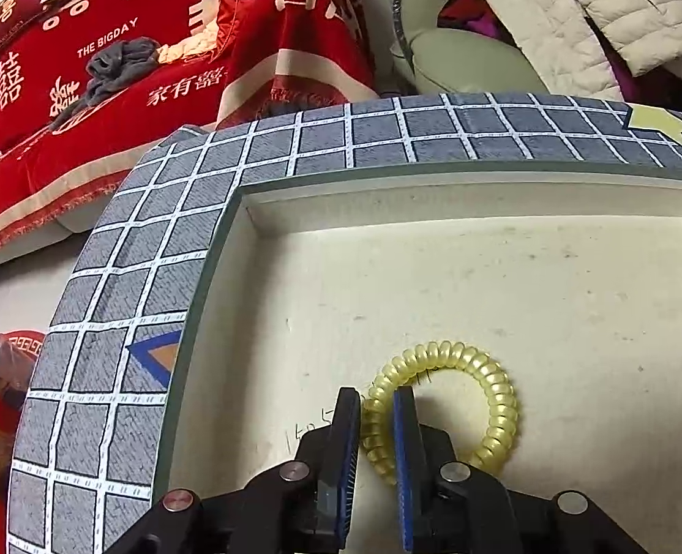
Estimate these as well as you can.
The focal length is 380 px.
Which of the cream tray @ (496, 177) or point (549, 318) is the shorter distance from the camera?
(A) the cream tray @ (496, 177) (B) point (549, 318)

B

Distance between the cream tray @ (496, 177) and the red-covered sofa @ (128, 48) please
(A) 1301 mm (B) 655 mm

A

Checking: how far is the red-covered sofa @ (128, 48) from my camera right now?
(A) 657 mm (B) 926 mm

B

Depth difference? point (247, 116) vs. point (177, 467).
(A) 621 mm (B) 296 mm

A

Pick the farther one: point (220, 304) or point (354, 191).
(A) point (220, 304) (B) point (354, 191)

B

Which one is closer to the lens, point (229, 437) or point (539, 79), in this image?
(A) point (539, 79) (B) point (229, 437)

B

